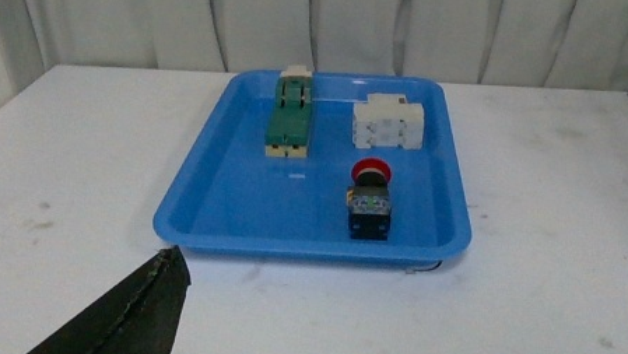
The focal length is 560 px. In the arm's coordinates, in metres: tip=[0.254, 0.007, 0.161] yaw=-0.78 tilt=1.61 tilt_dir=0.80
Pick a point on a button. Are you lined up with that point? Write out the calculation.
Button: pixel (369, 196)
Where the gripper would land if lowered vertically: below the picture
Gap right in the picture ≈ 0.012 m
Gap up in the picture ≈ 0.325 m
Picture right, in the arm's axes = (cos(yaw), sin(yaw)) = (cos(-0.78), sin(-0.78)) = (0.711, -0.703)
Picture up, in the arm's axes = (-sin(yaw), cos(yaw)) = (0.703, 0.711)
Move = gap right × picture right + gap up × picture up = 0.012 × (0.711, -0.703) + 0.325 × (0.703, 0.711) = (0.237, 0.223) m
Target = tip + move = (0.254, 0.007) + (0.237, 0.223) = (0.491, 0.230) m
Length of the move = √(0.237² + 0.223²) = 0.325 m
Lined up (within 0.02 m)? 0.325 ≥ 0.02, so no
